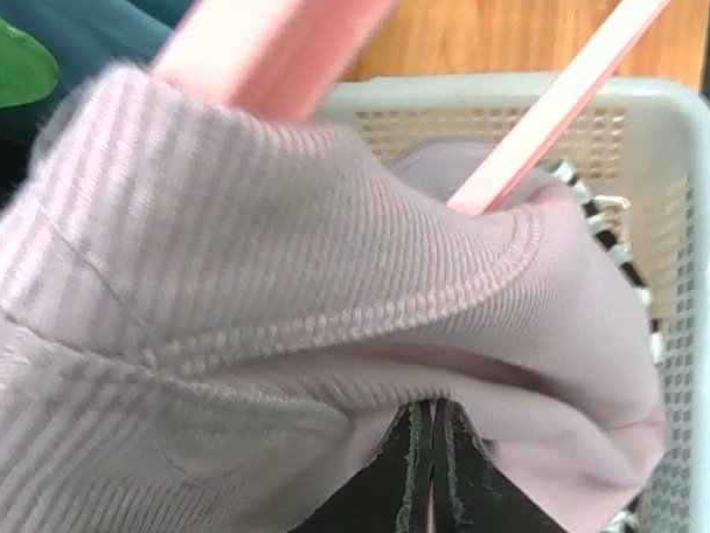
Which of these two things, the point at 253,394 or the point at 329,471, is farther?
the point at 329,471

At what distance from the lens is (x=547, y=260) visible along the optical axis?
139mm

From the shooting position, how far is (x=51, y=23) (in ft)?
0.90

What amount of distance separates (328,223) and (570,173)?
409 millimetres

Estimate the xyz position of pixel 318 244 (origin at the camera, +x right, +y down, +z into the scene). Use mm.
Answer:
(-5, -3, 108)

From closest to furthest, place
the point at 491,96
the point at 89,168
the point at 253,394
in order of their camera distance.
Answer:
the point at 89,168, the point at 253,394, the point at 491,96

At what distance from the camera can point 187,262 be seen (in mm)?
96

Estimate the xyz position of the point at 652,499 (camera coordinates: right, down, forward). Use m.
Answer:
(0.174, 0.136, 0.419)

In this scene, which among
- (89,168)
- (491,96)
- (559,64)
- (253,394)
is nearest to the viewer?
(89,168)

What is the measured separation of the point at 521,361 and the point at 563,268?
22mm

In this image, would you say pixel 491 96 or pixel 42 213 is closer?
pixel 42 213

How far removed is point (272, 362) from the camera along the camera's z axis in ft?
0.39

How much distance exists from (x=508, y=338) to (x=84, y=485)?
7.7 centimetres

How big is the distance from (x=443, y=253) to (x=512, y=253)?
17mm

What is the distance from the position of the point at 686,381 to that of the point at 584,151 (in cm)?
16.5

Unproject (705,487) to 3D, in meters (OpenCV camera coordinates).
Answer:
(0.184, 0.116, 0.373)

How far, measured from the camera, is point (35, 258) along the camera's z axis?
8.8cm

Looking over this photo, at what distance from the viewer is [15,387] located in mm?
91

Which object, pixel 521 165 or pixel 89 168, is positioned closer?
pixel 89 168

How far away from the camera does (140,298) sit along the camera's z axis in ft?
0.31

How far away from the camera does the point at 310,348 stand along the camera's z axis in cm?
11.5

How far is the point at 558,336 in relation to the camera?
15.2 centimetres
